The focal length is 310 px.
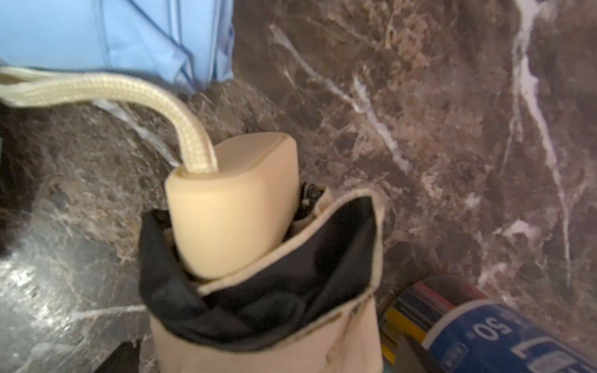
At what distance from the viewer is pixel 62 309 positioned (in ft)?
0.338

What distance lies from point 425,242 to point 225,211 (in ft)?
0.400

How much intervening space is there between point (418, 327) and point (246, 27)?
134 mm

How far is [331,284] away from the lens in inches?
3.17

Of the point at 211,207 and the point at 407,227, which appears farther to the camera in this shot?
the point at 407,227

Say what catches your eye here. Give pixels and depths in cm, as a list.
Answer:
- beige umbrella (243,217): 6.9 cm
- blue-lidded pencil tub (532,365): 11.5 cm

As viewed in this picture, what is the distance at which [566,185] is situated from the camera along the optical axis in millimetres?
187

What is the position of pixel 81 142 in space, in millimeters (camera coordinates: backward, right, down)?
(-94, -73, -14)

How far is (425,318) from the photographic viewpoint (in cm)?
14.5

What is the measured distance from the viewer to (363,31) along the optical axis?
0.124m

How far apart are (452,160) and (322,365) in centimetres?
11.0

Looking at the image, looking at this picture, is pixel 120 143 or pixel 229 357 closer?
pixel 229 357

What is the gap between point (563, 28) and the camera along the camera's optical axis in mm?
161

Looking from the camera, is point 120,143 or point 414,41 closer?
point 120,143

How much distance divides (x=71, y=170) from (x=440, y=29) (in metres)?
0.151

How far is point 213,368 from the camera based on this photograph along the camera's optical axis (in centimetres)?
7.1

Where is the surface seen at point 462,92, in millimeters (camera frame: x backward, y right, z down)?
(-148, 70, -39)

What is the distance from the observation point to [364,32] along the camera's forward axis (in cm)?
12.4
